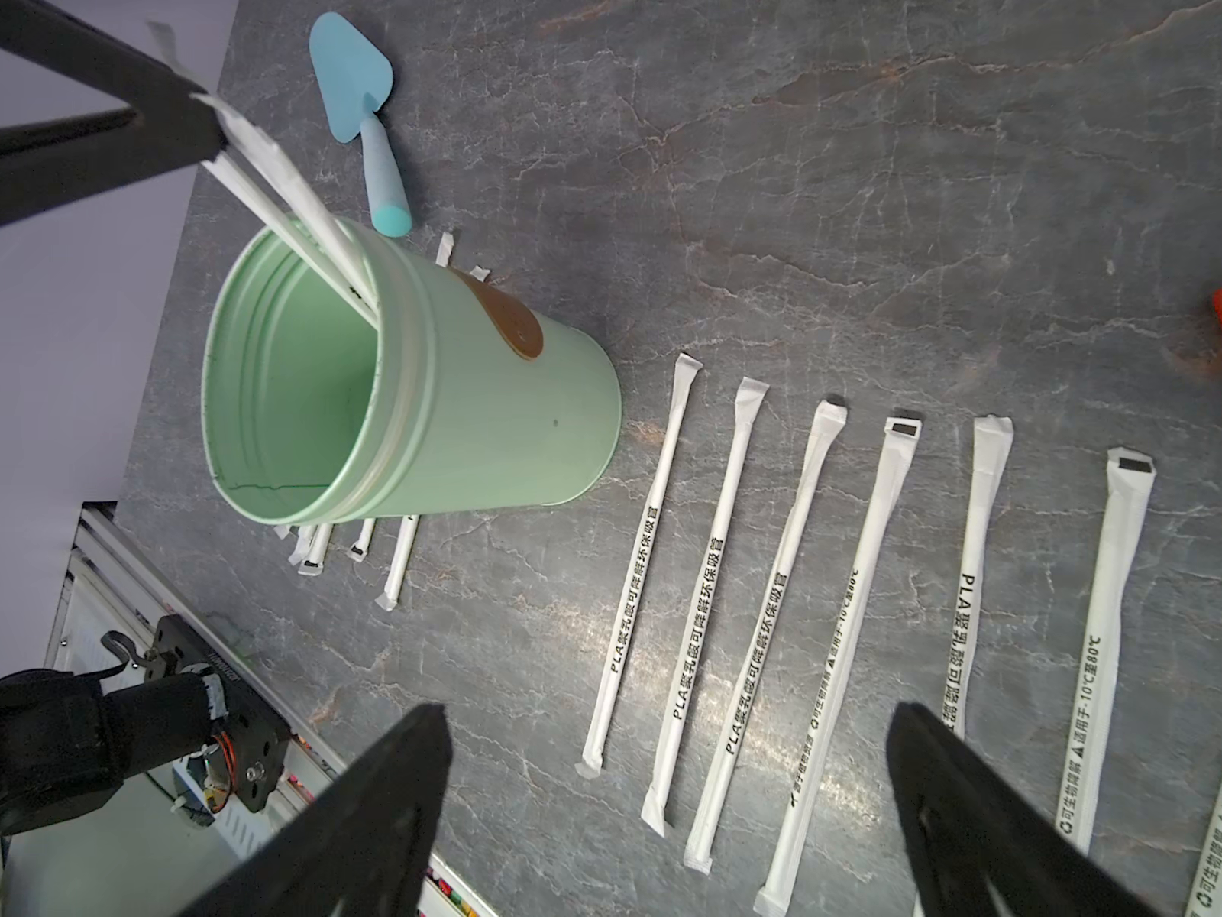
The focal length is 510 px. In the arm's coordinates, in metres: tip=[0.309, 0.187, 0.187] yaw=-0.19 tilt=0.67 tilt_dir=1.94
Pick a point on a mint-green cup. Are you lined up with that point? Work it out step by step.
Mint-green cup: pixel (465, 413)
Spot straight below the gripper: (802, 589)
Gap right in the image ~ -0.107 m
Gap up in the image ~ 0.071 m
Image right, in the arm's axes = (cos(yaw), sin(yaw)) = (cos(-0.19), sin(-0.19)) = (0.982, -0.189)
Image up, in the arm's axes = (-sin(yaw), cos(yaw)) = (0.189, 0.982)
Move = gap right * image right + gap up * image up = -0.107 * (0.982, -0.189) + 0.071 * (0.189, 0.982) = (-0.092, 0.090) m
Target = tip + move = (0.309, 0.187) + (-0.092, 0.090) = (0.217, 0.277) m
Length of the move = sqrt((-0.092)**2 + 0.090**2) = 0.129 m
Lined up (within 0.02 m)? 0.129 >= 0.02, so no
